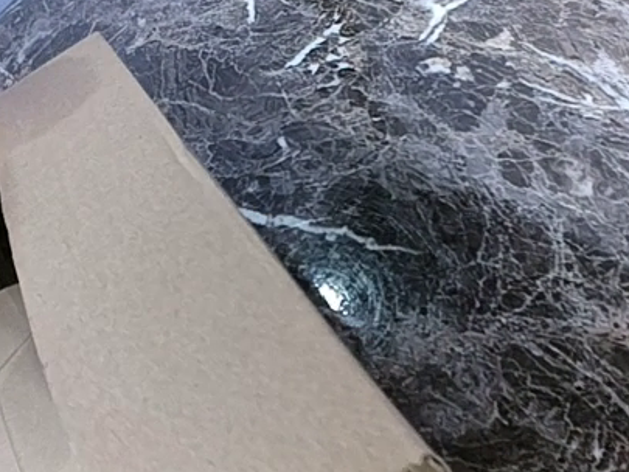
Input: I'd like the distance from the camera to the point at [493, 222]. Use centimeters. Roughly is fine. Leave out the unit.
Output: 20
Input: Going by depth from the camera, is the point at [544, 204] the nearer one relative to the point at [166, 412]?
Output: No
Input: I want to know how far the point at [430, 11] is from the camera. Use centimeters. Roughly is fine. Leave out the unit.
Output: 26
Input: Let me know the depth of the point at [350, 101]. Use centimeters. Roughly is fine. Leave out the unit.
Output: 25
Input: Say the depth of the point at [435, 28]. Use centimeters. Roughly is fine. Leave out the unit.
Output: 25
